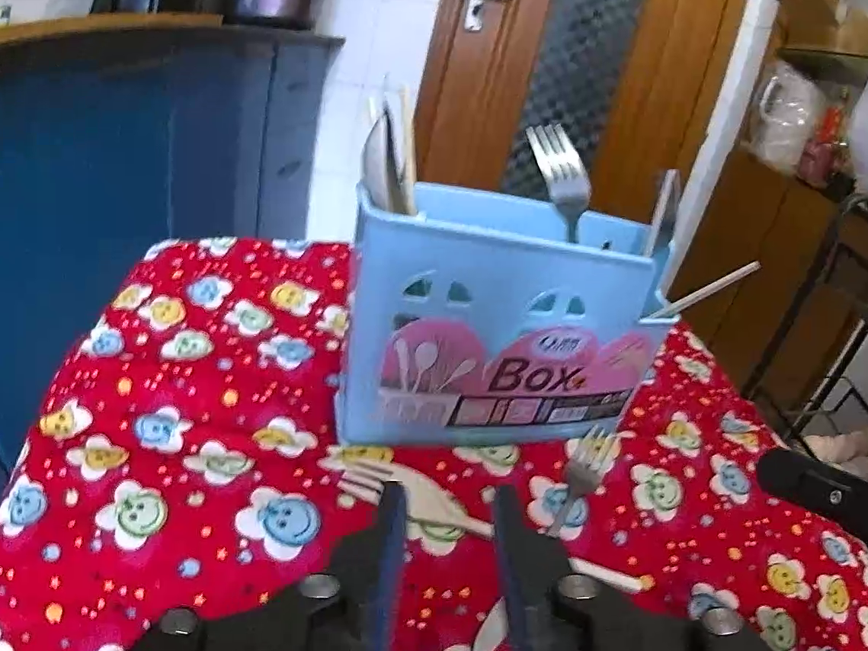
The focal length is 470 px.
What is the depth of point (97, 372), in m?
0.25
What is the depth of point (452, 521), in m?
0.22
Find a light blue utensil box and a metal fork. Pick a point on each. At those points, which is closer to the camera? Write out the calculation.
Light blue utensil box: at (486, 328), depth: about 22.1 cm
Metal fork: at (558, 159), depth: about 25.4 cm
Depths: 22.1 < 25.4
Closer to the camera: light blue utensil box
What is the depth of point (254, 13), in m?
0.80
